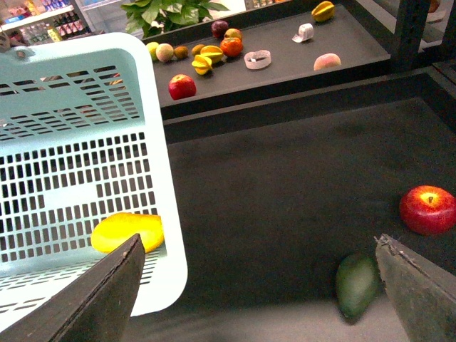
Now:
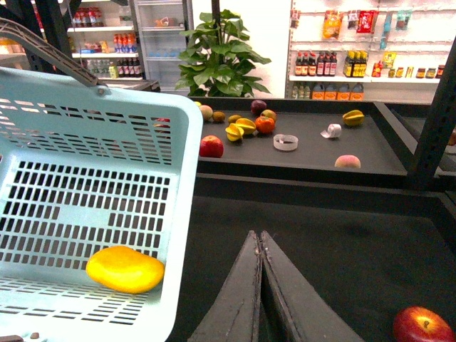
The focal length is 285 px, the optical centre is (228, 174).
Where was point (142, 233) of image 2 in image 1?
[134, 194]
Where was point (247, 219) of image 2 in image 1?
[239, 150]
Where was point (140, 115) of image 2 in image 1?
[79, 70]
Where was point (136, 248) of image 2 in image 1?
[134, 210]
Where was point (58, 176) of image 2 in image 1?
[27, 164]
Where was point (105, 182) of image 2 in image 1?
[78, 155]
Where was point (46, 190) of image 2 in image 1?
[22, 182]
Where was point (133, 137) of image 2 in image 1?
[85, 98]
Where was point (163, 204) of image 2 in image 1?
[146, 160]
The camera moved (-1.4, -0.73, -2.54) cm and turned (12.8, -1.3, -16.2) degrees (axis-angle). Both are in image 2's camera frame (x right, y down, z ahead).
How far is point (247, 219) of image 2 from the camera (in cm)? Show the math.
Same point in image 1: (239, 150)
Lens distortion: small
Corrected for the turn = (239, 150) rotated by (-12.8, 1.3, 16.2) degrees = (243, 218)
Shift in x = 243 - 247 = -4 px, too small to triangulate
Estimated depth ≈ 75.0 cm
